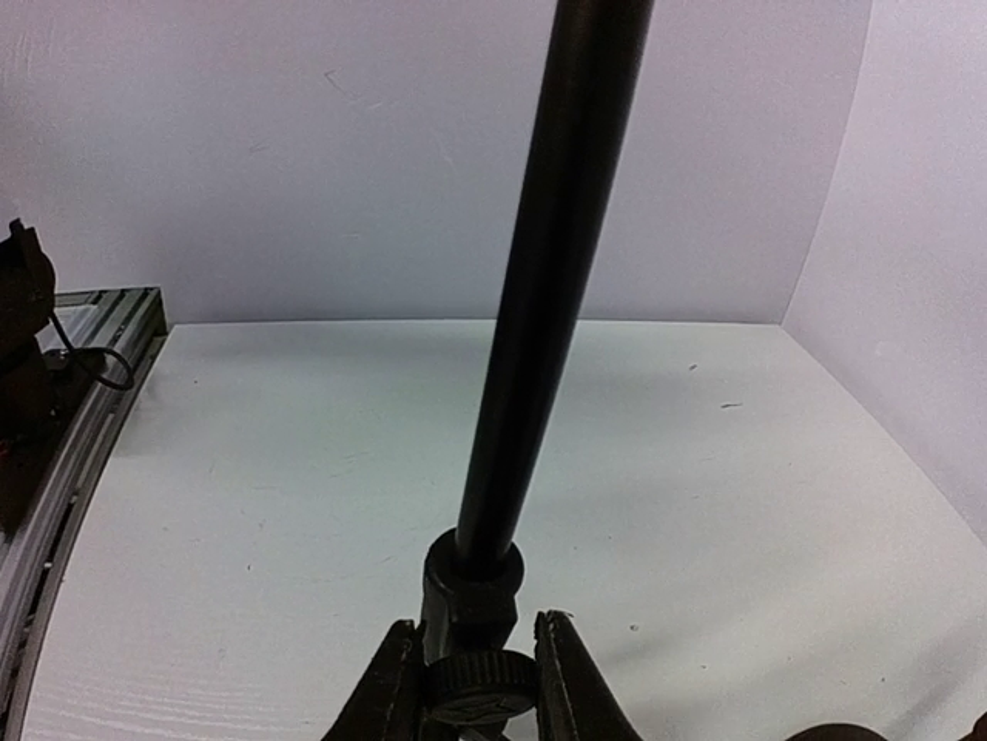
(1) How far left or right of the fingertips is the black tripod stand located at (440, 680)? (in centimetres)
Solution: I need to move sideways to line up with the black tripod stand, and the move is 0.7 cm to the left.
